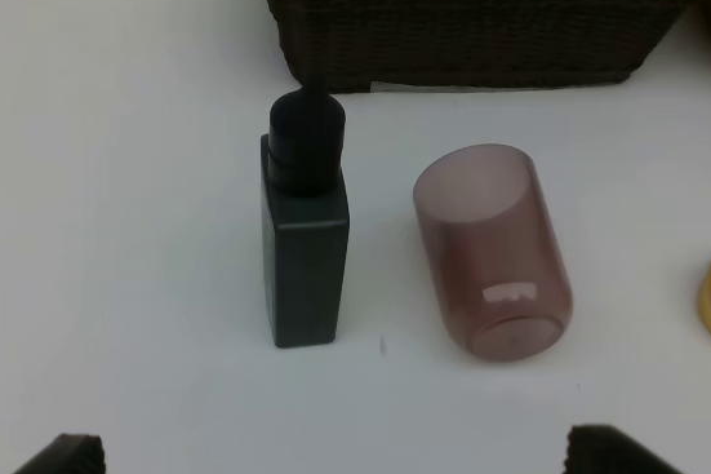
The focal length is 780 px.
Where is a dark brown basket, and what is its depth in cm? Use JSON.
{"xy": [404, 17], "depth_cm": 47.3}
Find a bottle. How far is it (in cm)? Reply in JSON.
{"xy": [303, 189], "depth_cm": 32.3}
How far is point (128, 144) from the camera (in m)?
0.507
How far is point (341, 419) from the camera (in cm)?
39.1
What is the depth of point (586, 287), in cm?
44.5
